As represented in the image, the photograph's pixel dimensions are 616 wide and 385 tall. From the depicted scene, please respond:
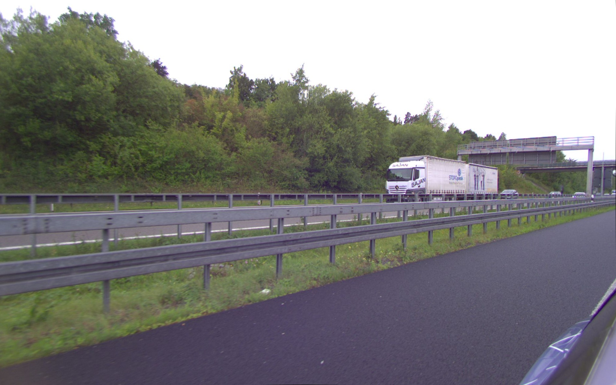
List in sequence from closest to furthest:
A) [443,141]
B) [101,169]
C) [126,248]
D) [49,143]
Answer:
[126,248] → [101,169] → [49,143] → [443,141]

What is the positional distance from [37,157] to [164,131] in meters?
10.4

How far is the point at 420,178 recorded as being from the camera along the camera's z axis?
83.4 feet

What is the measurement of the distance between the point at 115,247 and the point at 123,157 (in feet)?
60.6

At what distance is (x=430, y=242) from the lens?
359 inches

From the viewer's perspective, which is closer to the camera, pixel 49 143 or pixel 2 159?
pixel 2 159

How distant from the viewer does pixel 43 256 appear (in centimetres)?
583

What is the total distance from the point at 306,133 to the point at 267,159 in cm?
827

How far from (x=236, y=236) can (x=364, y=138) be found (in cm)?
3181

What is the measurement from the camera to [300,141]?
130ft

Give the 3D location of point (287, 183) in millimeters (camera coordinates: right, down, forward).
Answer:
(-1581, -496, 31502)

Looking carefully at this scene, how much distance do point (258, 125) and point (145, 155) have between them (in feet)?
52.4

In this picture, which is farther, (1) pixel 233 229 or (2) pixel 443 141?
(2) pixel 443 141

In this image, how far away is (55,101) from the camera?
20.6 meters

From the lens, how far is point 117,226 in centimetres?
378

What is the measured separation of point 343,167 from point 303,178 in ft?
20.4

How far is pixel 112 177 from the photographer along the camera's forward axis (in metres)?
22.6

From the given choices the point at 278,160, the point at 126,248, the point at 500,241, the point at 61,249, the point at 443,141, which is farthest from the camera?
the point at 443,141

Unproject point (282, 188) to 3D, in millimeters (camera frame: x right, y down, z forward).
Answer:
(-2150, -31, 31493)

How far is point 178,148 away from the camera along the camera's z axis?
2472 cm

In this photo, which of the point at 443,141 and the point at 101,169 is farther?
the point at 443,141

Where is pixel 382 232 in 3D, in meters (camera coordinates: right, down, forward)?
(1.70, 0.91, 6.86)

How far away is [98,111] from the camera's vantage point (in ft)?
73.2
